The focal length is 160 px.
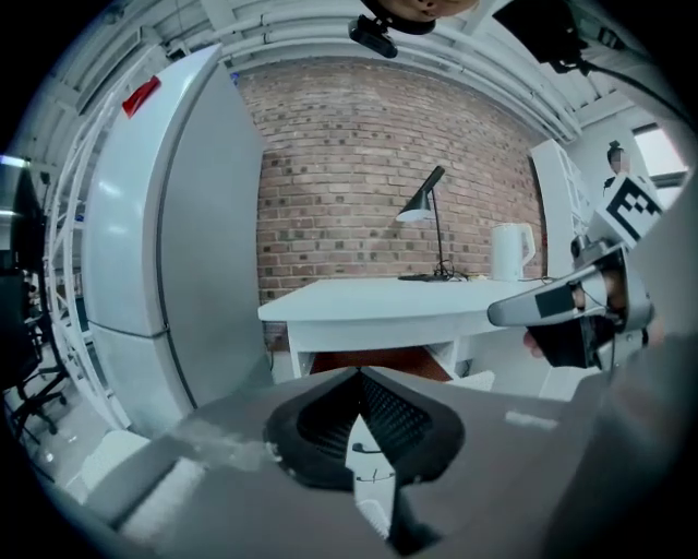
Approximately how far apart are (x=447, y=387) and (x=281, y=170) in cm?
97.2

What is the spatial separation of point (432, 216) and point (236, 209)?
0.89 m

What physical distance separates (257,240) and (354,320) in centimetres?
70.8

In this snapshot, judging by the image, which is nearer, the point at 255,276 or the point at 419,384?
the point at 419,384

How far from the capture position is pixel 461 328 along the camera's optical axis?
0.27 metres

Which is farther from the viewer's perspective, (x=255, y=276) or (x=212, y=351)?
(x=255, y=276)

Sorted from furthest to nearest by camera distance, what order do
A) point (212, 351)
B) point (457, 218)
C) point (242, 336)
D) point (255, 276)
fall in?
point (457, 218), point (255, 276), point (242, 336), point (212, 351)

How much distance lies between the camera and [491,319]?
14.0 cm

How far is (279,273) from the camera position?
0.75 m

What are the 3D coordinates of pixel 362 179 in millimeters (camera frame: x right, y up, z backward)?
(51, 520, -736)

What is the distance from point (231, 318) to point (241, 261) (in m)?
0.21

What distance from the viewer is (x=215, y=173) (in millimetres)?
347

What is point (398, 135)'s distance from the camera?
0.72 metres

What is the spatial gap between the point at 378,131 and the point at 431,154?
0.32 meters

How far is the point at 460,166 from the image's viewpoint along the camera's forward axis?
2.512 ft

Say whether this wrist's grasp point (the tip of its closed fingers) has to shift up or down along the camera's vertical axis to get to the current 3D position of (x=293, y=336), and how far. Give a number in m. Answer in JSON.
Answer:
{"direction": "down", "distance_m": 0.034}

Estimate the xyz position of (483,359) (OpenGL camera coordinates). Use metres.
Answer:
(0.711, -0.409, -0.707)

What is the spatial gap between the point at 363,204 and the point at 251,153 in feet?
1.82

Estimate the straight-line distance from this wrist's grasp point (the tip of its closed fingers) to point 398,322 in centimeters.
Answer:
17.2

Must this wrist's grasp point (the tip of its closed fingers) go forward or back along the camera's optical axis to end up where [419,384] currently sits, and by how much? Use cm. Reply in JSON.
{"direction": "back", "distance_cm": 3.3}

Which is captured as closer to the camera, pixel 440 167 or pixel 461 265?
pixel 440 167

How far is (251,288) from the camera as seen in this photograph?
0.62 meters

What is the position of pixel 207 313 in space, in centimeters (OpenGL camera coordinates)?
(-39.6, -8.1, -36.3)

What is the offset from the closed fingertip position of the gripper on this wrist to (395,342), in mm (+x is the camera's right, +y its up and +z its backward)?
(66, -47, -160)

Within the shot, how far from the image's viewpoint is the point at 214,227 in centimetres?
38.5

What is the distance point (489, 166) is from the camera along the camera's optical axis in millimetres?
779

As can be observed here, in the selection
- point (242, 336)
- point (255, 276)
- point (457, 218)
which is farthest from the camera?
point (457, 218)
